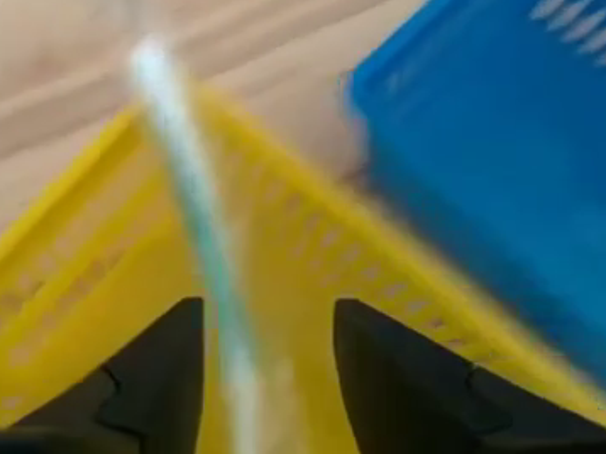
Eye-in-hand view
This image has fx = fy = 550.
> I need to point straight at the blue basket at (593, 143). How much left/right, how much up/down (cm)? No need to be exact. Use a full sentence.
Lining up the fingers on the blue basket at (593, 143) means moving them 12 cm right and 2 cm up.
> In the direction the gripper is pointing, how far off is the yellow basket at (16, 321) (cm)? No need to be exact. Use a full sentence.
Counting only the direction the gripper points, the yellow basket at (16, 321) is ahead of the jaw tips by 5 cm.
> How much farther forward along the tool axis is the blue basket at (593, 143) than the fingertips (cm)? No need to be exact. Use a full sentence.
The approach-axis offset between the TCP and the blue basket at (593, 143) is 10 cm.
> Would lining up on the yellow basket at (16, 321) mean heading right? True or false?
false
